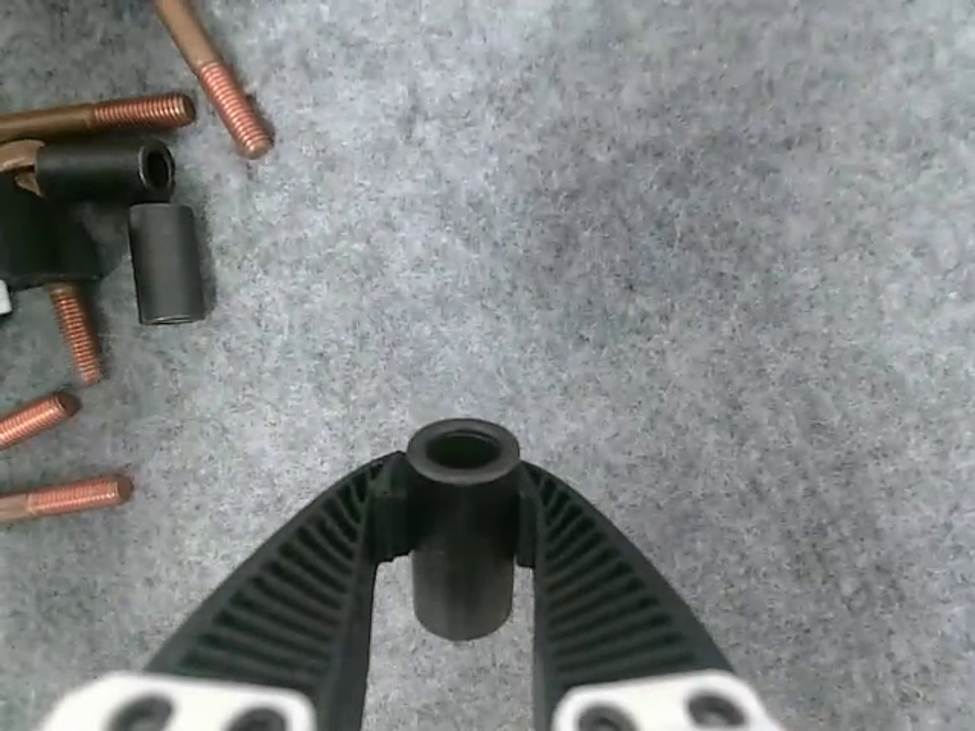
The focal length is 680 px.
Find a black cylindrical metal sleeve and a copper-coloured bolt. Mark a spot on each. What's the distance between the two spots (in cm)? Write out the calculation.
Black cylindrical metal sleeve: at (479, 529), depth ≈ 11.7 cm
Copper-coloured bolt: at (235, 121), depth ≈ 20.2 cm
Offset in the image plane ≈ 12.4 cm
Depth offset = 20.2 - 11.7 = 8.5 cm
Total distance = √(offset in the image plane² + depth offset²) = √(12.4² + 8.5²) = 15.0 cm
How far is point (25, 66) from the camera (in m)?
0.22
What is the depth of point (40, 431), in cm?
22.1
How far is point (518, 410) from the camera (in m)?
0.20
